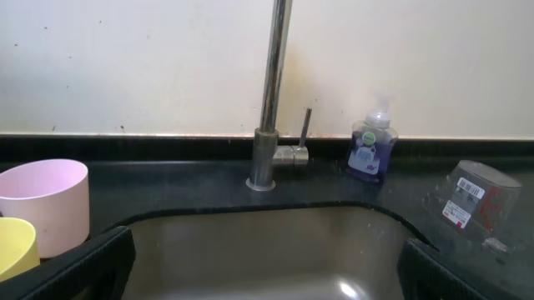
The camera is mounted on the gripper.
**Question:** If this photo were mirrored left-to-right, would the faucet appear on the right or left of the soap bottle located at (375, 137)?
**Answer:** Right

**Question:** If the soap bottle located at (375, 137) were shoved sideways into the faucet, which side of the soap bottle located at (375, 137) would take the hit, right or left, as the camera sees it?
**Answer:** Left

